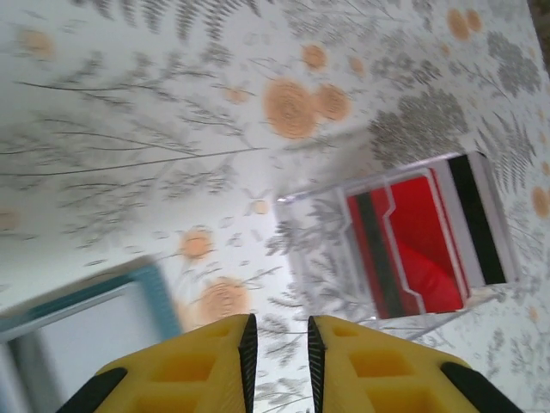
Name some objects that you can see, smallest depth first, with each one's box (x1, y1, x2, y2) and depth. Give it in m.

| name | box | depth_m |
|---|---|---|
| teal white box | [0, 265, 181, 413] | 0.144 |
| clear plastic box | [277, 152, 520, 338] | 0.215 |
| red card | [348, 176, 463, 317] | 0.216 |

